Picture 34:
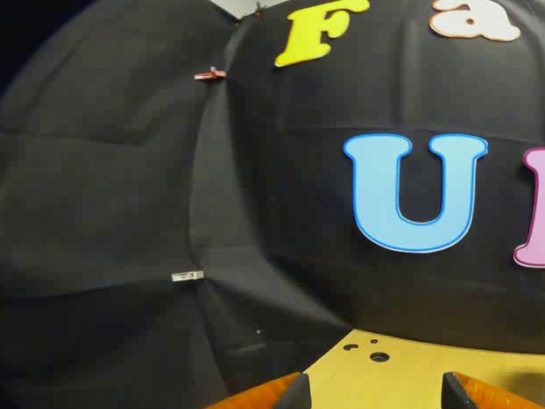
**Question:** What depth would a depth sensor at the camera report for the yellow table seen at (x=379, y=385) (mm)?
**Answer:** 466

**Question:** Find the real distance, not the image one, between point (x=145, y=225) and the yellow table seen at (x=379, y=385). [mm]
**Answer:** 752

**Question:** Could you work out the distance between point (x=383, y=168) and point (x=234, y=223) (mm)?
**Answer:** 486

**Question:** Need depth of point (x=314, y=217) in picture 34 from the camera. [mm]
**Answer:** 795

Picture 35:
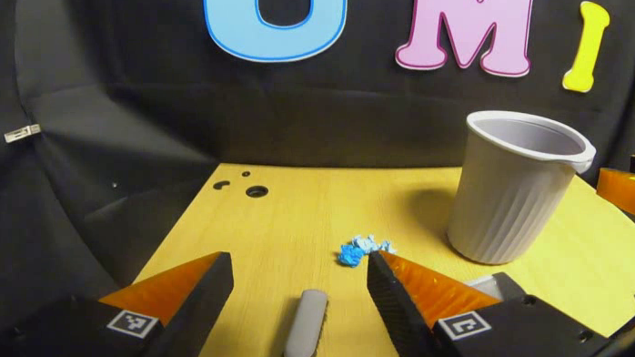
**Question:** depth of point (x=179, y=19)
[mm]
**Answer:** 496

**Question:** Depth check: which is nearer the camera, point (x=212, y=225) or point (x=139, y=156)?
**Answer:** point (x=212, y=225)

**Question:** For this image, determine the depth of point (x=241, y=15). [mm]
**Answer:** 498

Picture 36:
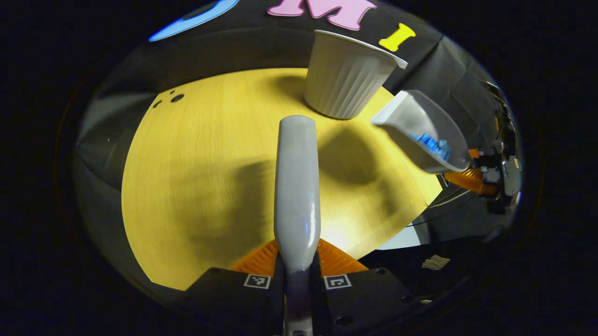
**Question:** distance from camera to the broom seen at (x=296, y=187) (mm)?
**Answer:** 113

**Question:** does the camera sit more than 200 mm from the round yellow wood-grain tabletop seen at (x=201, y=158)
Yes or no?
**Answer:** Yes

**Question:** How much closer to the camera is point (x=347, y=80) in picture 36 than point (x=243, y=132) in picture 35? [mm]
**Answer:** 440

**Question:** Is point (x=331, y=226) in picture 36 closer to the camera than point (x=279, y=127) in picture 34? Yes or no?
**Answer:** Yes

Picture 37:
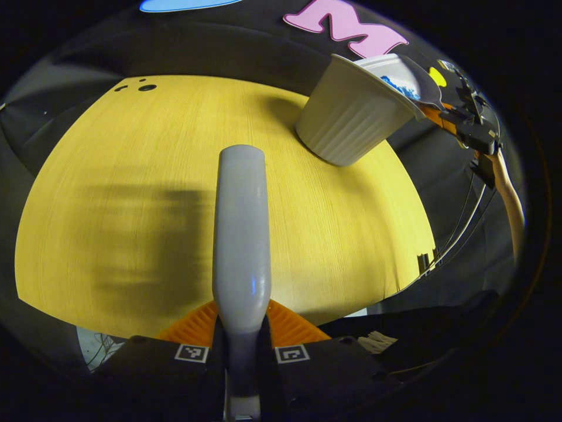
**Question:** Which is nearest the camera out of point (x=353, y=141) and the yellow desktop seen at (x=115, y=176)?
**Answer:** yellow desktop seen at (x=115, y=176)

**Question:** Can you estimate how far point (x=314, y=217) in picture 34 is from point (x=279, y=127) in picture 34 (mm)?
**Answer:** 343

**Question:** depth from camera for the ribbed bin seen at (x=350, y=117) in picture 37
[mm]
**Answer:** 278

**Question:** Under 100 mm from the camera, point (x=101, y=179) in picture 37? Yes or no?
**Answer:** No

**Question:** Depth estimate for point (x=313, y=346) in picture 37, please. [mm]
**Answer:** 69

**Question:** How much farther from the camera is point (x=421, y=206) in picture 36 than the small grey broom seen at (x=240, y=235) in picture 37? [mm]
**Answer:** 186

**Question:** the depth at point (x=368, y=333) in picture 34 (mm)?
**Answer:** 730

